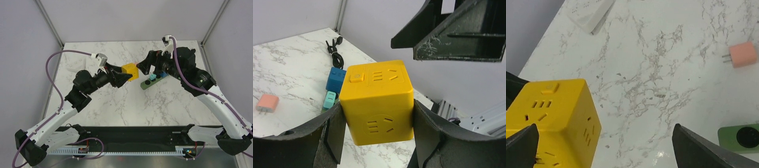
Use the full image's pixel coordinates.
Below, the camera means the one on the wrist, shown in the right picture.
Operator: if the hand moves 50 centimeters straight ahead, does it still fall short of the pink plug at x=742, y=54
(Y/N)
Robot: N
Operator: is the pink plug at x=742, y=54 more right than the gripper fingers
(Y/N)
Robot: Y
